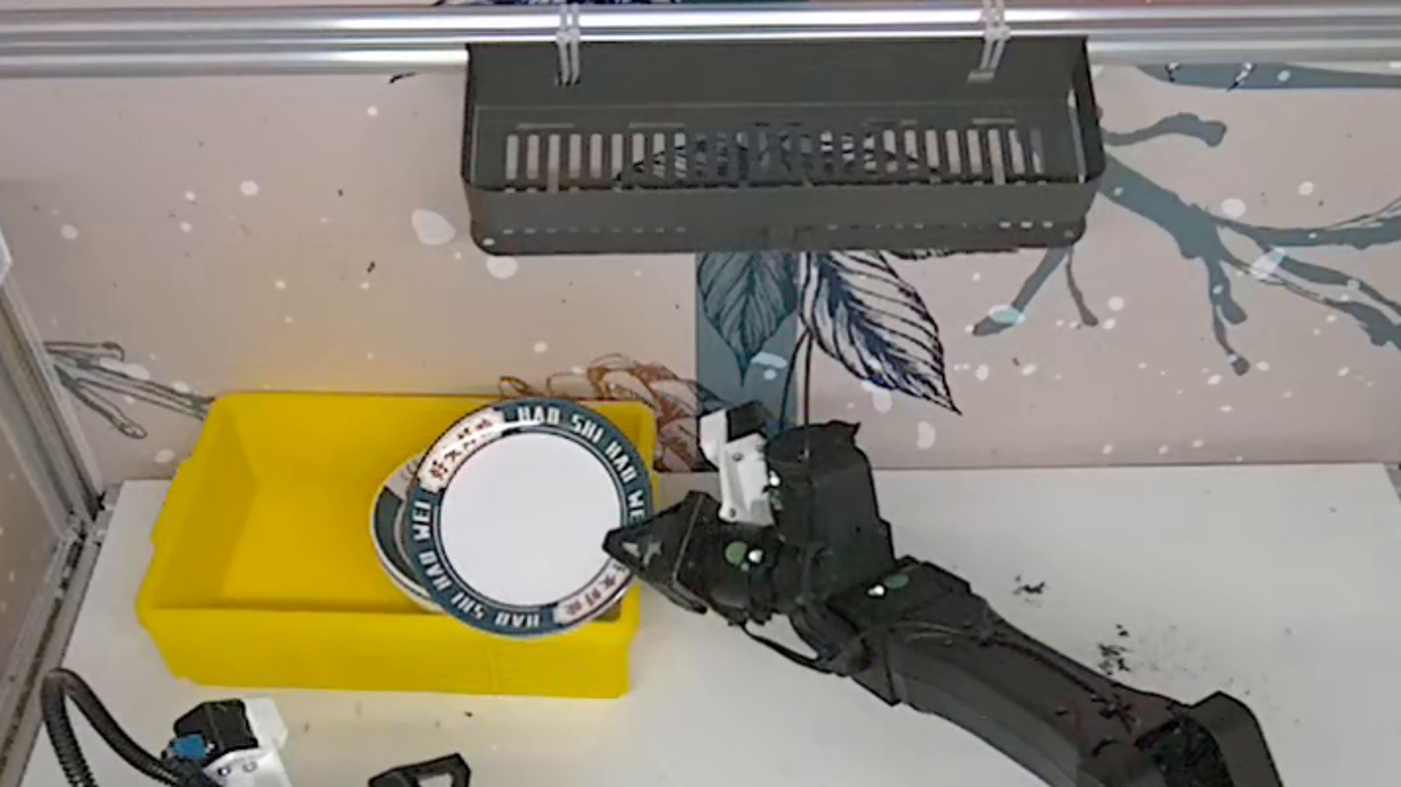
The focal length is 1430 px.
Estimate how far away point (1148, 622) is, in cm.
114.6
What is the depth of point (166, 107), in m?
1.036
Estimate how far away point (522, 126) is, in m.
0.979
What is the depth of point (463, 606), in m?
1.022
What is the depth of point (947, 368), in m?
1.230
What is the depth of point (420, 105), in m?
1.037
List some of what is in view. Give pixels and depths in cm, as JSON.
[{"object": "black hanging basket", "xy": [571, 144], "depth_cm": 97.2}]
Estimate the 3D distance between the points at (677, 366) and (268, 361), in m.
0.342
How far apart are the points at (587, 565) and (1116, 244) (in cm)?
48.8
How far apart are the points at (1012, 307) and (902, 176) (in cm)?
15.7
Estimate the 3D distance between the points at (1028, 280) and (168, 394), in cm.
73.0
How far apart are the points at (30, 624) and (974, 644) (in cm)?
84.5
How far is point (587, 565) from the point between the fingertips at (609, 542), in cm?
2.3
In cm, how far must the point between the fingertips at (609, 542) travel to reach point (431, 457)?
14.7
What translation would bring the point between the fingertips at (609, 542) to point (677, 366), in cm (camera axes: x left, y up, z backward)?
-4.8, 15.7, -18.4
